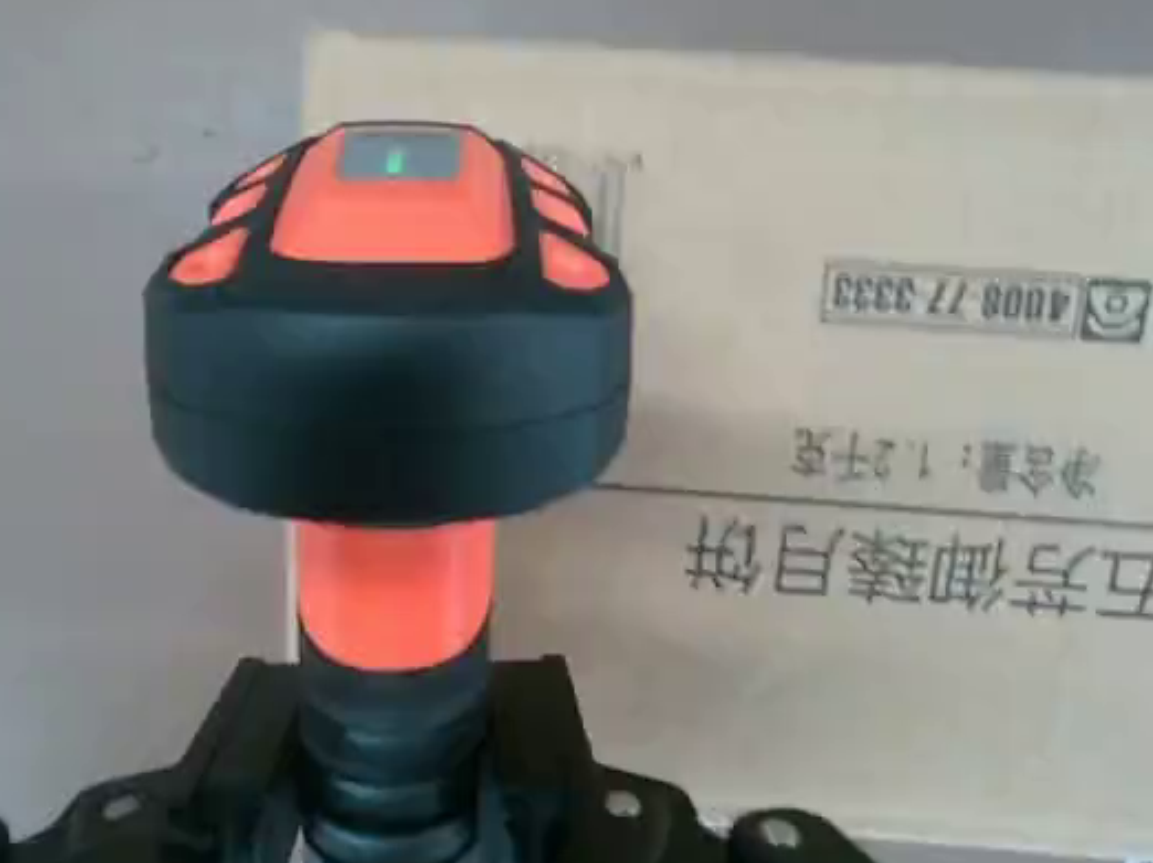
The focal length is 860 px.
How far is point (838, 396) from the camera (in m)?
0.206
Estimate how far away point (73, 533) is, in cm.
47.5
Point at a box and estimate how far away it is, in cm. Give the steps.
Pixel: (760, 444)
Endpoints: (713, 801), (750, 60)
Apparent span = sqrt((750 - 713)**2 + (801 - 60)**2) = 742 px
Physical span ~ 18.7 cm
Depth = focal length * physical span / apparent span = 860 * 18.7 / 742 = 21.7 cm
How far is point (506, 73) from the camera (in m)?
0.201
